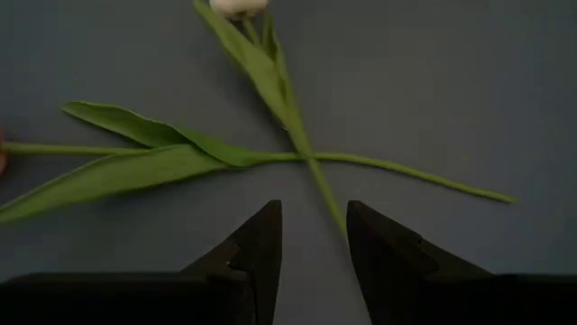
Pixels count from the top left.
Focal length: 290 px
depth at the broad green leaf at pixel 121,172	13.2 cm
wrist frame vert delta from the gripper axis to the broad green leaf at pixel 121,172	Up by 0.7 cm
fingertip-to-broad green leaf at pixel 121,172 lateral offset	Left by 8.7 cm
